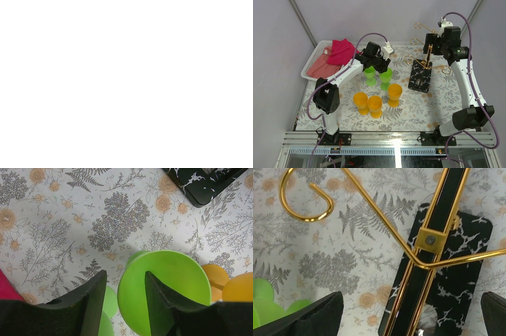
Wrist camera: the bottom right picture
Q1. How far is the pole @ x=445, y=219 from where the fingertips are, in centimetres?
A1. 6.3 cm.

